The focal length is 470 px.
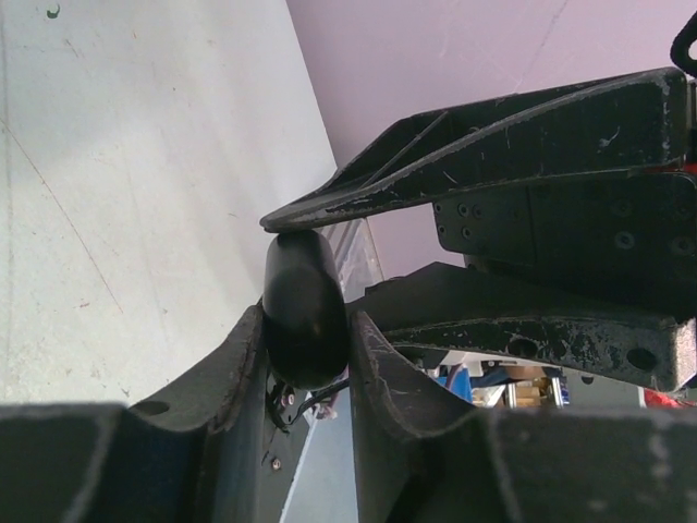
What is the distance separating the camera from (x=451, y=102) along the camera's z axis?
62.8 cm

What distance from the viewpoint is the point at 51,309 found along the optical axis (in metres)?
0.23

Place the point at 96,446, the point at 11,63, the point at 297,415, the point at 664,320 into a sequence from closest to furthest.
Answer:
the point at 96,446
the point at 664,320
the point at 11,63
the point at 297,415

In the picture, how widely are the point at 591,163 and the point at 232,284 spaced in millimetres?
307

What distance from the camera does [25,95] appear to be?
0.22 meters

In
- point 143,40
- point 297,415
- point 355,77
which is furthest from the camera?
point 355,77

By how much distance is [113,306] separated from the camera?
0.26 metres

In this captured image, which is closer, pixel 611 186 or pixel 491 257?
pixel 611 186

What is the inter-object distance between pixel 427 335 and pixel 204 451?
111 millimetres

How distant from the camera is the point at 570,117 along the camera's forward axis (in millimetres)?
125

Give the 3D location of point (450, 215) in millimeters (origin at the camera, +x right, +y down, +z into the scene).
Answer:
(42, -19, 196)

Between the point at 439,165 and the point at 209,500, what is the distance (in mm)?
111

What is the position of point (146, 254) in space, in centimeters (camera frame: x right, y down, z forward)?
(-13.0, -0.5, 29.3)

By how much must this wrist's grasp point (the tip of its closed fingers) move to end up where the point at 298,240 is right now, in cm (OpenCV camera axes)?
(-0.5, -2.5, 0.6)

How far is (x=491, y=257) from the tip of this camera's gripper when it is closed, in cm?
7.9

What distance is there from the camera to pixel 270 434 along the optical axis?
40.1cm

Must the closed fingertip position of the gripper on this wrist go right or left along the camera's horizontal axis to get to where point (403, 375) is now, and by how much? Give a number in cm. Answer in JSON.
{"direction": "right", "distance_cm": 2.3}

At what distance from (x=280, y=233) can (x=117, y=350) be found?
0.16m

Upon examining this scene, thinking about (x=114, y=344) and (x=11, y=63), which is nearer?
(x=11, y=63)

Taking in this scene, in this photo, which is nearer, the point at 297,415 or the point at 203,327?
the point at 203,327

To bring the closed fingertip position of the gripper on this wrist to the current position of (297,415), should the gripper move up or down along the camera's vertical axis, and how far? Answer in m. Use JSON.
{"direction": "down", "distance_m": 0.129}

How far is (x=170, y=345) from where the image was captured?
305mm

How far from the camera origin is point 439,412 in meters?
0.07

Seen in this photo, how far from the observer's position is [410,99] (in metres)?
0.64

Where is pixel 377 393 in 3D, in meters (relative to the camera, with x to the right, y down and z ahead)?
(0.005, 0.024, 0.086)

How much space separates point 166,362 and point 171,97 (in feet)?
0.62

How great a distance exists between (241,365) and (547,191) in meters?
0.11
